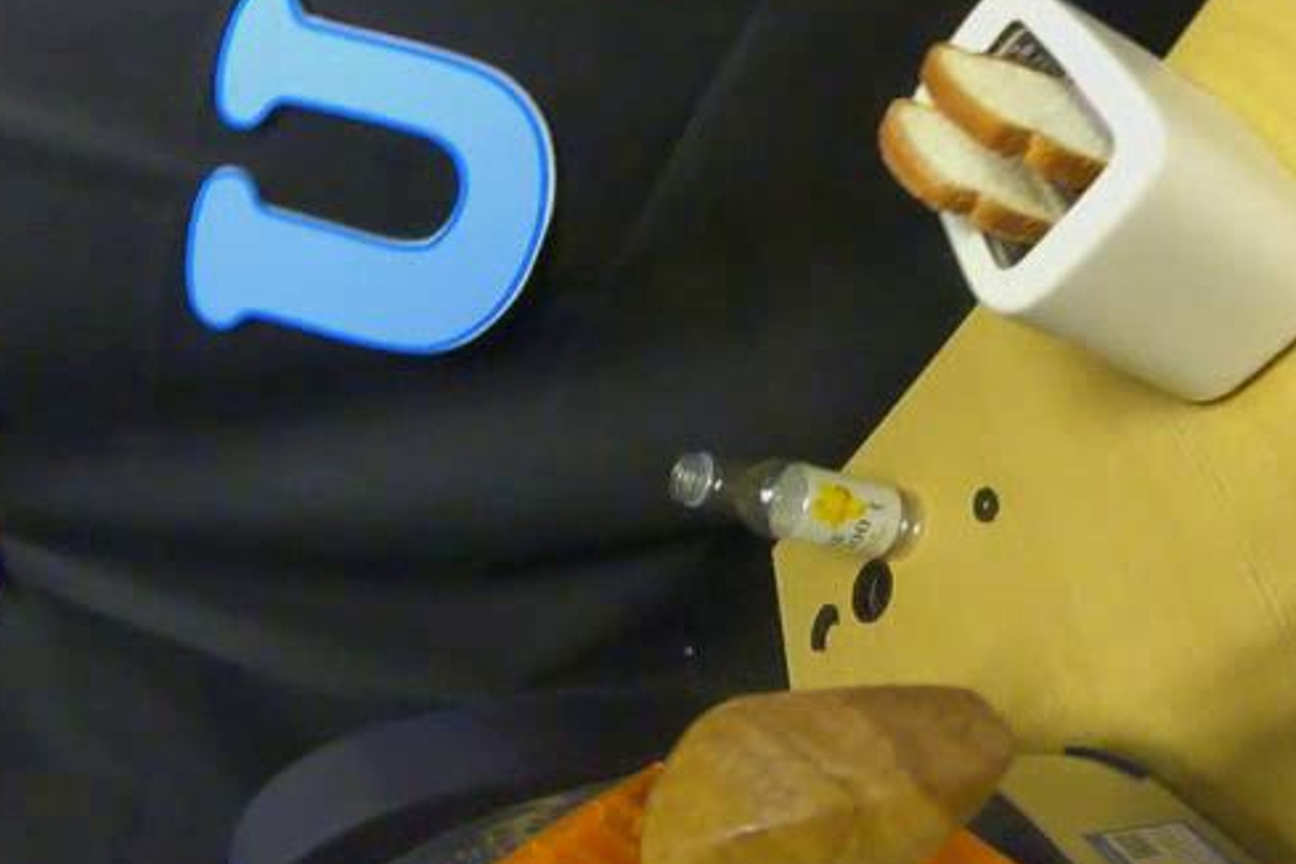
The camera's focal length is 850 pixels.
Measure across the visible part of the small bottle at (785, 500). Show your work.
Physical size ≈ 19.2 cm
Edge pixels: (675, 472), (911, 532)
Size in pixels = sqrt((911 - 675)^2 + (532 - 472)^2) = 244 px
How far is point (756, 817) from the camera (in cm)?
7.9
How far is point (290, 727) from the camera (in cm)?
96.9
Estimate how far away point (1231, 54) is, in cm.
44.6
